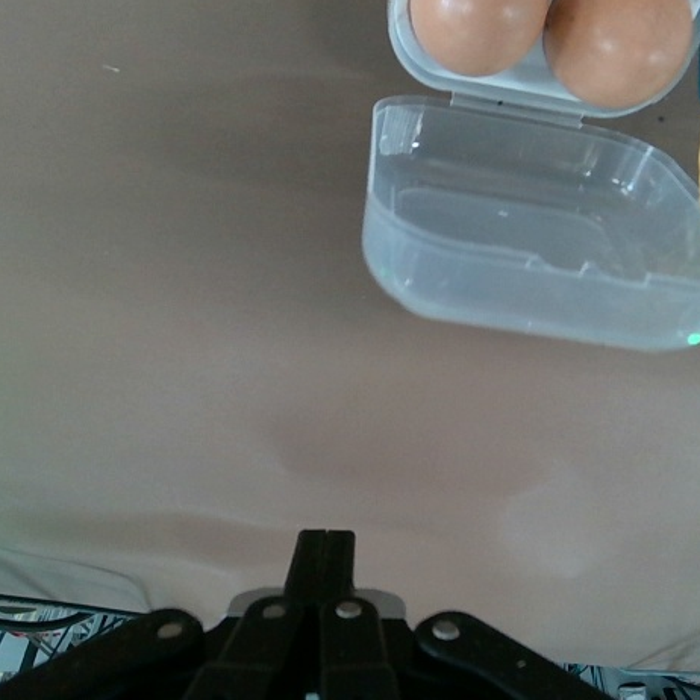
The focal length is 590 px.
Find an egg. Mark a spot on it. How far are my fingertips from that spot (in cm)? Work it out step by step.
Where the fingertips would meet: pixel (325, 564), depth ≈ 16.4 cm
Egg: pixel (476, 21), depth ≈ 17.4 cm
Ahead = object depth - fingertip depth = 17.4 - 16.4 = 1.0 cm
Right of the fingertips ≈ 4.4 cm
Down from the fingertips ≈ -15.8 cm
Distance = √(ahead² + right² + down²) = √(1.0² + 4.4² + (-15.8)²) = 16.4 cm
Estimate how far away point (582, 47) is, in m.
0.183
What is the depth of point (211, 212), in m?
0.283
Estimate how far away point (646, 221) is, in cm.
19.7
